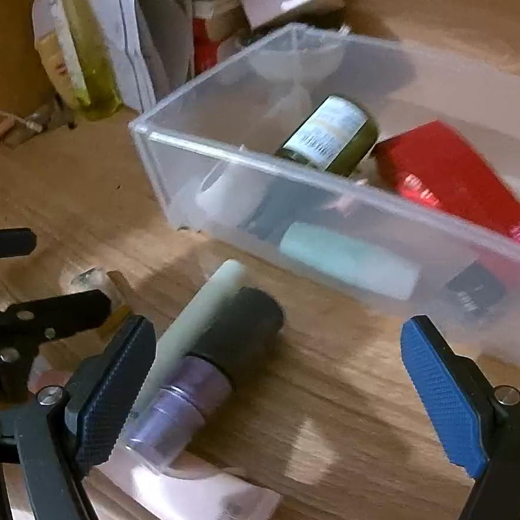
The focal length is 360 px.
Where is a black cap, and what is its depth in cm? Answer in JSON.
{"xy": [246, 329], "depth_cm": 14.2}
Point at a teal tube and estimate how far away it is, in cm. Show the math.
Position in the image: (347, 260)
Opposite edges: (283, 234), (415, 285)
Size in the image = √((415 - 283)² + (285 - 234)²) = 142 px
Physical size ≈ 6.3 cm
Distance = focal length × physical size / size in the image = 360 × 6.3 / 142 = 16.0 cm
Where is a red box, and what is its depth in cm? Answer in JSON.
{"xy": [453, 184], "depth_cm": 18.6}
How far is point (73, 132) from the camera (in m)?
0.332
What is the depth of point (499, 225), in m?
0.166
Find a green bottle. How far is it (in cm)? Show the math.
Position in the image: (330, 137)
Opposite edges: (306, 118), (357, 165)
Size in the image = √((357 - 306)² + (165 - 118)²) = 69 px
Physical size ≈ 3.9 cm
Distance = focal length × physical size / size in the image = 360 × 3.9 / 69 = 20.3 cm
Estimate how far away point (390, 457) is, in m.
0.122
